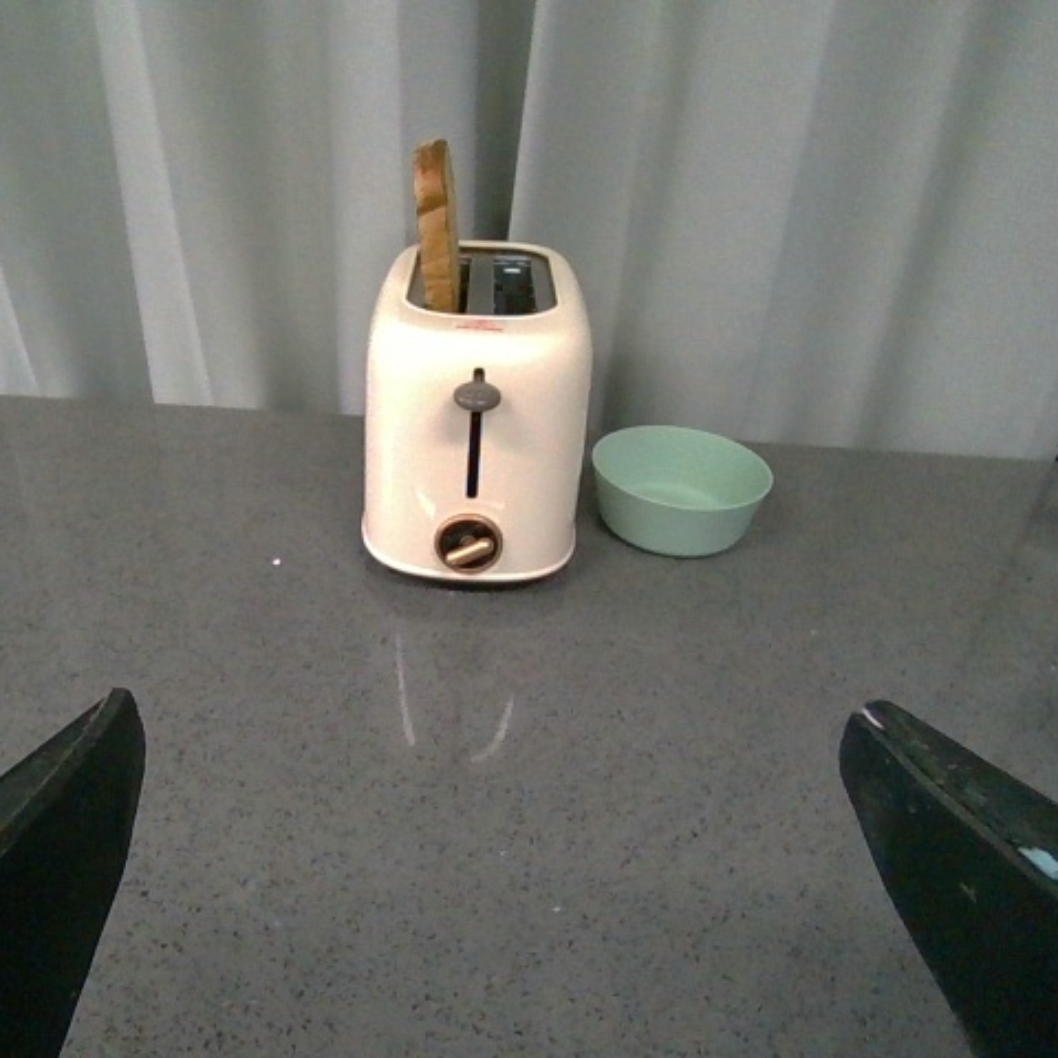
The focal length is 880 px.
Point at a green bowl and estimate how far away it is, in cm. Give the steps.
Location: (695, 516)
Edge pixels: (598, 491), (768, 491)
Span in pixels = 768 − 598 = 170 px
True span ≈ 11.2 cm
Distance = focal length × true span / span in pixels = 880 × 11.2 / 170 = 58.0 cm
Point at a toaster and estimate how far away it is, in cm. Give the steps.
Location: (479, 391)
Edge pixels: (367, 408), (586, 414)
Span in pixels = √((586 − 367)² + (414 − 408)²) = 219 px
True span ≈ 12.1 cm
Distance = focal length × true span / span in pixels = 880 × 12.1 / 219 = 48.6 cm
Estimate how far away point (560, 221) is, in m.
0.67
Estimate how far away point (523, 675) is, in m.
0.48
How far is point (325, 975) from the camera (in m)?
0.33
